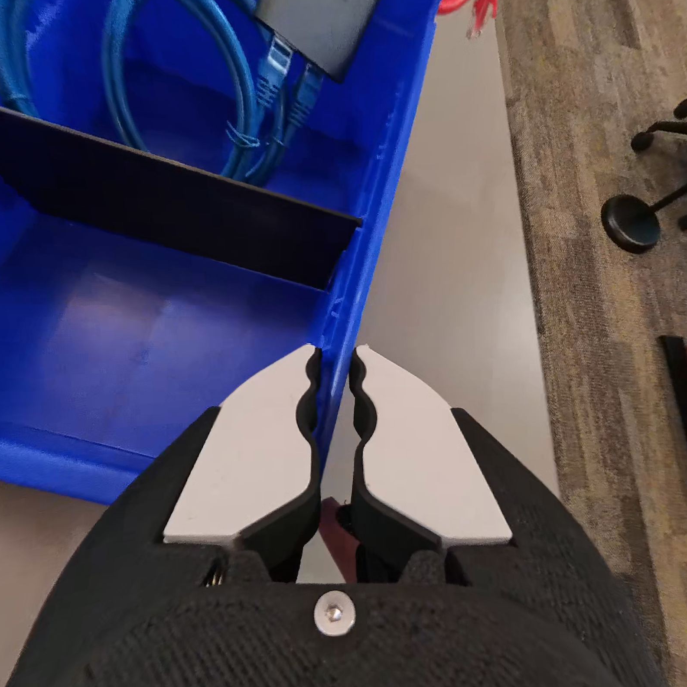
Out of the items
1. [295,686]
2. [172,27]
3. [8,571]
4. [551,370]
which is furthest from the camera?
[551,370]

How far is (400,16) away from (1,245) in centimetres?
25.3

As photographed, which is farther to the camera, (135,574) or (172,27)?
(172,27)

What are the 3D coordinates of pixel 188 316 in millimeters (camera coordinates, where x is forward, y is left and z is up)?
(211, 94, 14)

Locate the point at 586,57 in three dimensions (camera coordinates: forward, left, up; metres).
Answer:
(1.704, -1.086, 1.264)

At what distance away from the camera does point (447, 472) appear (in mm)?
74

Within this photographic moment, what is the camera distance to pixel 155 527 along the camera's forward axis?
0.062 m

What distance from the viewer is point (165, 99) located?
0.254 metres

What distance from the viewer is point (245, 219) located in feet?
0.594

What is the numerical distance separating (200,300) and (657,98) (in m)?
2.395

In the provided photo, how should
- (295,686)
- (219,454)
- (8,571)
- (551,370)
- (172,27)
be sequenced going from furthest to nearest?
(551,370) > (172,27) > (8,571) > (219,454) > (295,686)

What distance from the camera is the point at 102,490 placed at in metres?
0.126

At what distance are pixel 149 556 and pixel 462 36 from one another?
1.559ft

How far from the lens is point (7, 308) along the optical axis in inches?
7.45

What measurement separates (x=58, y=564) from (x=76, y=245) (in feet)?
0.570

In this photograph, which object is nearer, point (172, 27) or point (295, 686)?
point (295, 686)

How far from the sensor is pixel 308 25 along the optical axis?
0.619ft

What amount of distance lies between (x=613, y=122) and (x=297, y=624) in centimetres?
216.5

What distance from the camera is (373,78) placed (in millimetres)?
238

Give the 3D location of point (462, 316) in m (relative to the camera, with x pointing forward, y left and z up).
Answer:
(0.263, -0.087, 0.018)

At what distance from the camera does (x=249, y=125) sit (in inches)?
7.64

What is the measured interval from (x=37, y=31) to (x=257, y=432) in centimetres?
24.3

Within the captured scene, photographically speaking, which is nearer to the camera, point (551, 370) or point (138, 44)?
point (138, 44)
